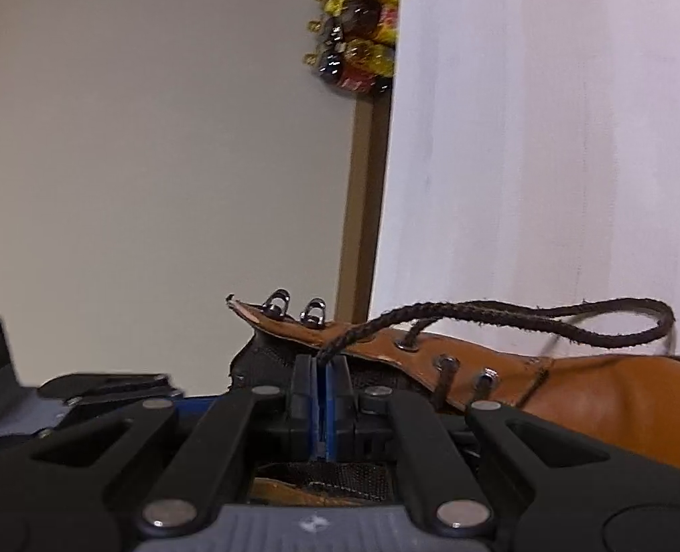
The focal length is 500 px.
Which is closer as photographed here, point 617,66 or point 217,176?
point 617,66

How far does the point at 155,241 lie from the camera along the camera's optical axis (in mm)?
1739

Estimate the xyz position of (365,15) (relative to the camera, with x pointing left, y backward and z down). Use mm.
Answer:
(-102, -1697, -982)

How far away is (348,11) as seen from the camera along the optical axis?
1701 millimetres

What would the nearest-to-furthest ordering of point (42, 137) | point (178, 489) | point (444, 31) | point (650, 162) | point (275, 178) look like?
point (178, 489) < point (650, 162) < point (444, 31) < point (42, 137) < point (275, 178)

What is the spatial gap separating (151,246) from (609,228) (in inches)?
67.47

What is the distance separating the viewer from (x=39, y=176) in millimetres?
1556

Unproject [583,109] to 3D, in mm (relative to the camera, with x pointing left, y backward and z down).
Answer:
(-145, -259, -97)

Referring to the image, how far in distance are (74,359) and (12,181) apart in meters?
0.696

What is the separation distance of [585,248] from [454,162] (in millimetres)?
154

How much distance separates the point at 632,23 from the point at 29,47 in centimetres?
201.8

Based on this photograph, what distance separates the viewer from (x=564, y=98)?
0.273 m

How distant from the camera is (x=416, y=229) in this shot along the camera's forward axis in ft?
1.394

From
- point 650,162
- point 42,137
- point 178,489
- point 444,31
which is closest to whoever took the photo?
point 178,489

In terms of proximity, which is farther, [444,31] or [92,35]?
[92,35]

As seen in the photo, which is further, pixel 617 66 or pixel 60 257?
pixel 60 257

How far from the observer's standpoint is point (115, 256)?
168.0 centimetres

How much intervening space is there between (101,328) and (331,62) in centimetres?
135.1

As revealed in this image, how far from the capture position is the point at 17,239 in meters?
1.530

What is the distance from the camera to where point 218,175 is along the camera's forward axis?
183.0 cm

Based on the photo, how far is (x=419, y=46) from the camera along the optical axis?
0.442 meters

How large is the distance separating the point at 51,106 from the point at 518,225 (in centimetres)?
183.1

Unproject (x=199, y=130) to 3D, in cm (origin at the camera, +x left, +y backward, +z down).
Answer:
(53.6, -179.7, -55.4)
